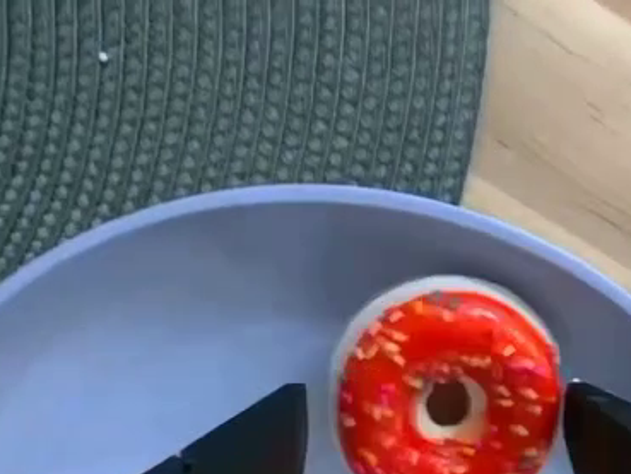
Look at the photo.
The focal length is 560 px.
<question>How should I move — left/right, up/down — so the gripper aims at the red donut? Report lengths in inches.</question>
<answer>Right: 0.1 inches; up: 0.1 inches.</answer>
